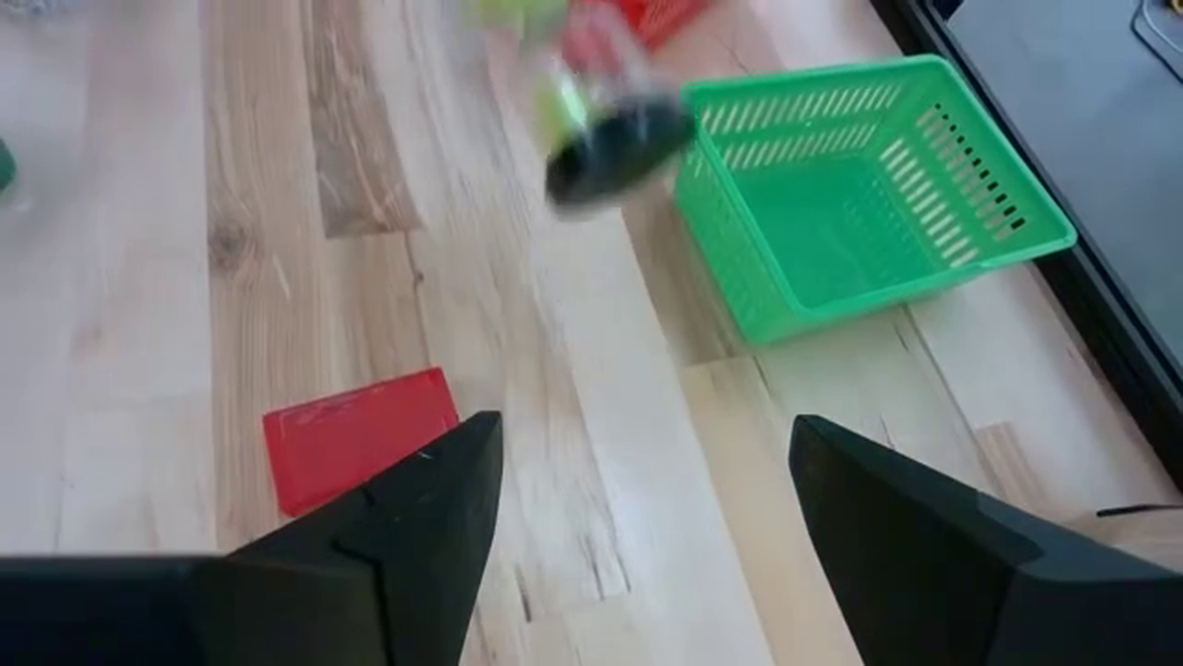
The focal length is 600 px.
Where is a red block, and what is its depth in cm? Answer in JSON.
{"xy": [361, 435], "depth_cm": 20.5}
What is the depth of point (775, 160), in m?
0.305
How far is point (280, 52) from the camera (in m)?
0.286
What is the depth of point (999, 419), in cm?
28.0
